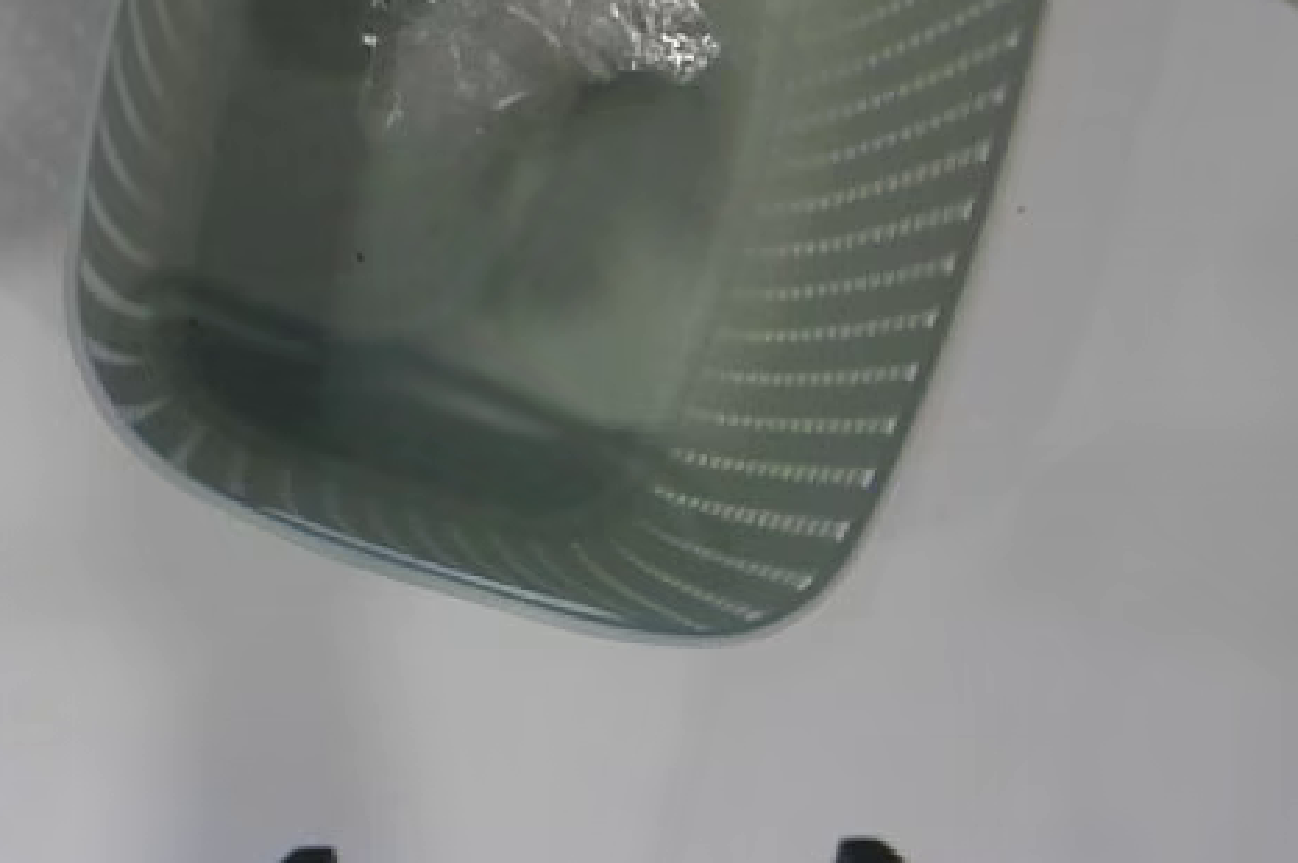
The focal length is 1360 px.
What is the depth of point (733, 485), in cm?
30.4
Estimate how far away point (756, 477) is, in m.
0.30
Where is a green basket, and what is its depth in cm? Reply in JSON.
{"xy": [867, 315], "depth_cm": 28.7}
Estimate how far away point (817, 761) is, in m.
0.36
